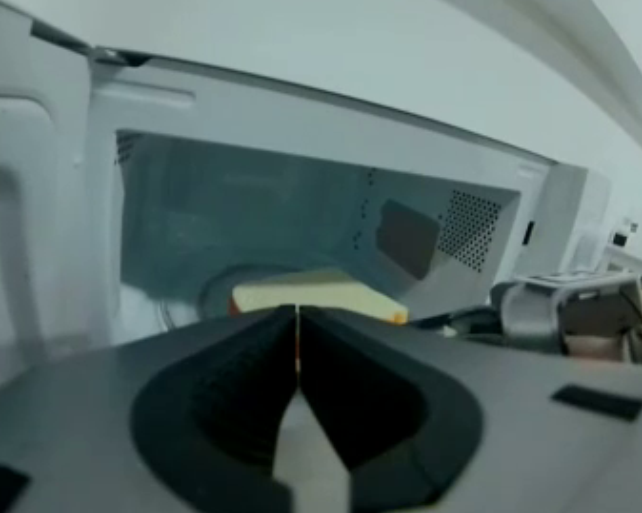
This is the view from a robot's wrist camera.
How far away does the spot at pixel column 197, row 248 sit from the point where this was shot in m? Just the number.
0.371
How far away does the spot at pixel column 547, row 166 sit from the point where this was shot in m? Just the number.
0.213
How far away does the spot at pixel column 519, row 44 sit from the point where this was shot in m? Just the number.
0.526
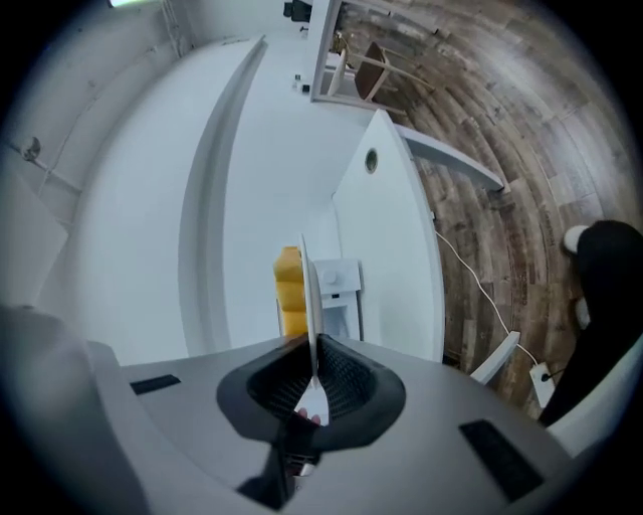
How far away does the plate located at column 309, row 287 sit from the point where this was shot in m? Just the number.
0.104
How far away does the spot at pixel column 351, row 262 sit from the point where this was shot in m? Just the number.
0.436
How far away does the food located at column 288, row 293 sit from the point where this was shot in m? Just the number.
0.104
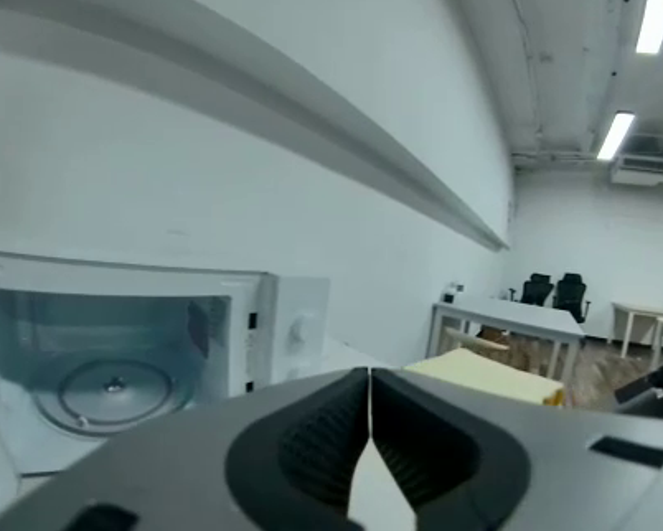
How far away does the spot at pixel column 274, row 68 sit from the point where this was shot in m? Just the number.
0.519
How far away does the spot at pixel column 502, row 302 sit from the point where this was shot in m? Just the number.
1.827
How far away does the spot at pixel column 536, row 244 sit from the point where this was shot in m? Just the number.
3.214
